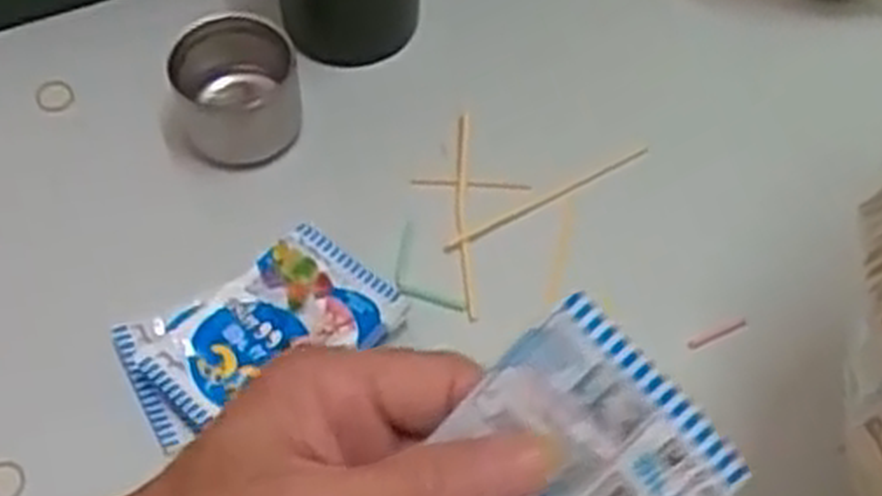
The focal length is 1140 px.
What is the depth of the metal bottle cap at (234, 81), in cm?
56.8
